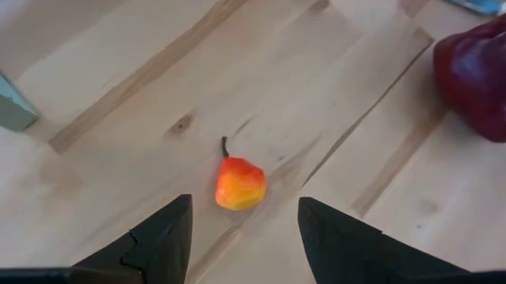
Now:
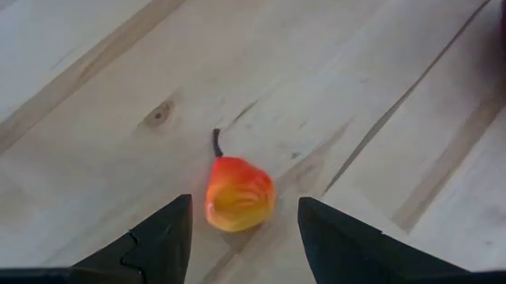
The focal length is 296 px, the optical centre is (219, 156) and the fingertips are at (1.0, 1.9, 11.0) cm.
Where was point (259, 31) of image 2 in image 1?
[257, 65]
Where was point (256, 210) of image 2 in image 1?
[252, 197]
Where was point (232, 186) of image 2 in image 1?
[236, 178]
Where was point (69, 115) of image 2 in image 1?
[116, 122]
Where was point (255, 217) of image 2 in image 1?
[252, 201]
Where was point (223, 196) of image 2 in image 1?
[229, 185]
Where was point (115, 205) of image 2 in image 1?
[146, 192]
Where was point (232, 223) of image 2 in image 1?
[235, 204]
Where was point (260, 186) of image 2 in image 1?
[256, 179]
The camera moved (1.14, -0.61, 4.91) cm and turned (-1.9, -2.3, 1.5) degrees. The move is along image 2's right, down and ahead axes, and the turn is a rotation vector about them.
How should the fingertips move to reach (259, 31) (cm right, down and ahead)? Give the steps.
Same point in image 1: (257, 65)
Lens distortion: small
With the camera's turn undone = (257, 65) rotated by (1.9, 2.3, -1.5) degrees = (267, 52)
Disparity in y = 52 − 31 = 21 px
Pixels from centre = 52 − 156 = -104 px
Depth = (focal length × move down − pixels from centre × move ahead) / disparity = (296 × (-0.61) − (-104) × 4.91) / 21 = (-180.56 − (-510.64)) / 21 = 330.08 / 21 = 15.7 cm
Right of the camera = (x − centre x) × depth / focal length = (259 − 219) × 15.7 / 296 = 2.1 cm
Down from the camera = (y − centre y) × depth / focal length = (31 − 156) × 15.7 / 296 = -6.6 cm
From the fingertips = (right, down, depth) − fingertips = (2.1, -6.6, 15.7) − (1.0, 1.9, 11.0) = (1.1, -8.5, 4.7) cm
Between the fingers? no
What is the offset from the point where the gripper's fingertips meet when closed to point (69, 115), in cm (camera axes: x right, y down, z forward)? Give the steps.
Same point in image 1: (116, 122)
Lens distortion: small
With the camera's turn undone = (116, 122) rotated by (1.9, 2.3, -1.5) degrees = (128, 115)
Disparity in x = 128 − 69 = 59 px
Pixels from centre = 128 − 219 = -91 px
Depth = (focal length × move right − pixels from centre × move ahead) / disparity = (296 × 1.14 − (-91) × 4.91) / 59 = (337.44 − (-446.81)) / 59 = 784.25 / 59 = 13.3 cm
Right of the camera = (x − centre x) × depth / focal length = (69 − 219) × 13.3 / 296 = -6.7 cm
Down from the camera = (y − centre y) × depth / focal length = (115 − 156) × 13.3 / 296 = -1.8 cm
From the fingertips = (right, down, depth) − fingertips = (-6.7, -1.8, 13.3) − (1.0, 1.9, 11.0) = (-7.7, -3.7, 2.3) cm
Between the fingers? no
